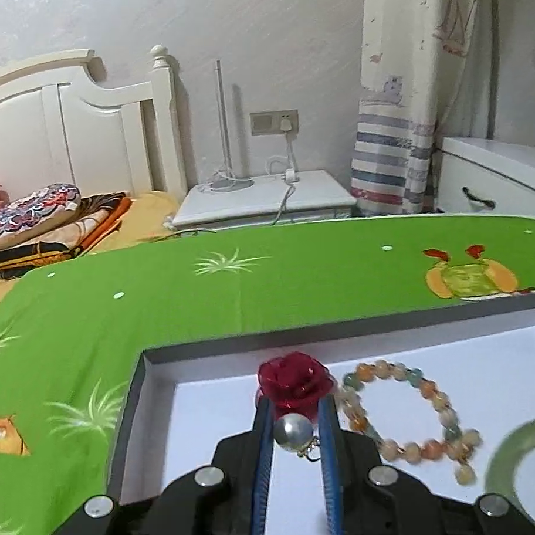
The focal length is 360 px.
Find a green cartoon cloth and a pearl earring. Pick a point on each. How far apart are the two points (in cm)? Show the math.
Green cartoon cloth: at (75, 309), depth ~ 30.6 cm
Pearl earring: at (294, 433), depth ~ 12.0 cm
Offset in the image plane ~ 21.9 cm
Depth offset = 30.6 - 12.0 = 18.6 cm
Total distance = sqrt(offset in the image plane**2 + depth offset**2) = sqrt(21.9**2 + 18.6**2) = 28.7 cm
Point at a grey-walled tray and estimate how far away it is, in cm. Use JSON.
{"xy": [158, 351], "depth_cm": 20.3}
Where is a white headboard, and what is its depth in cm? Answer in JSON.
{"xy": [52, 121], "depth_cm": 98.2}
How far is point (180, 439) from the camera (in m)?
0.184
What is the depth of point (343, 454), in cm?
9.0
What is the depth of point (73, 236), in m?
0.853
